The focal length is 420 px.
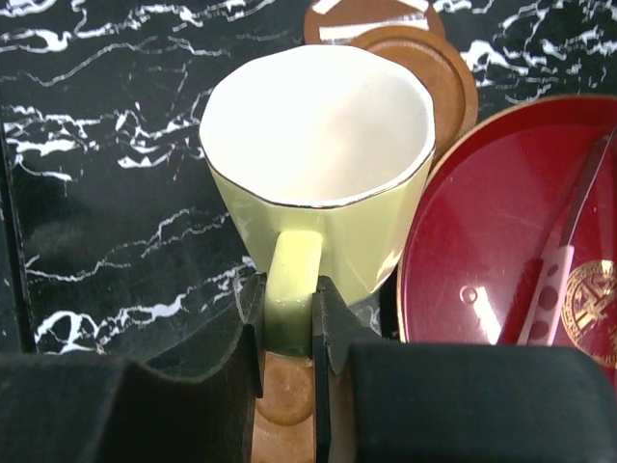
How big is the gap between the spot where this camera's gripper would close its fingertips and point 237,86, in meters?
0.075

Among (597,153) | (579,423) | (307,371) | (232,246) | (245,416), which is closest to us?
(579,423)

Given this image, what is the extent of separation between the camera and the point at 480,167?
0.297 m

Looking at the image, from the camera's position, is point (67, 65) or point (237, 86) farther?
point (67, 65)

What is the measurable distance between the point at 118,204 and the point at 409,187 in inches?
8.53

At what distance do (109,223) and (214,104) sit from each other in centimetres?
16.6

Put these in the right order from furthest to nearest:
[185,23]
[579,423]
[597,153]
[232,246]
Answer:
[185,23]
[597,153]
[232,246]
[579,423]

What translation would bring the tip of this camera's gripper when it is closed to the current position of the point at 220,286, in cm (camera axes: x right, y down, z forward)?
(-5.0, 1.6, 11.9)

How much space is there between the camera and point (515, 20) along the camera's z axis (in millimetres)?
342

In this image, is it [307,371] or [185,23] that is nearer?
[307,371]

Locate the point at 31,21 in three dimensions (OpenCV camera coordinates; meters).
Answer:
(-0.210, -0.159, 0.318)

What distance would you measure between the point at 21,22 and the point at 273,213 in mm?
317

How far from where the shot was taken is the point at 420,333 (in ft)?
0.858

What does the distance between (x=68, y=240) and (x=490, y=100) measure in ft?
1.041

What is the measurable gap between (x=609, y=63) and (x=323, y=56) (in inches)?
12.03

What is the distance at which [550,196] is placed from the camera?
0.296 meters

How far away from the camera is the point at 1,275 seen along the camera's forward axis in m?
0.265

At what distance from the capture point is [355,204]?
0.127 metres

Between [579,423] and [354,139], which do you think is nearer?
[579,423]

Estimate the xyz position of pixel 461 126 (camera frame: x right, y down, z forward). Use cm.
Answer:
(10.7, -7.3, 29.1)

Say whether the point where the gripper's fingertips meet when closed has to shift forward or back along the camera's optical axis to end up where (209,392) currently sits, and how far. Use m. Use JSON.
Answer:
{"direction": "back", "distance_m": 0.102}

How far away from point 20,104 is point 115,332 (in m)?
0.179

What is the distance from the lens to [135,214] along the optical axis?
0.915 feet

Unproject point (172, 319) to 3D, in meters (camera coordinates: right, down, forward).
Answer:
(-0.085, 0.055, 0.261)

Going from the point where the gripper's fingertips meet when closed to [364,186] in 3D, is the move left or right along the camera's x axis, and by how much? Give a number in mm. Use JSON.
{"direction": "right", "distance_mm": 26}

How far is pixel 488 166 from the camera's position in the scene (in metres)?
0.298

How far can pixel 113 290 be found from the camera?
26.4 centimetres
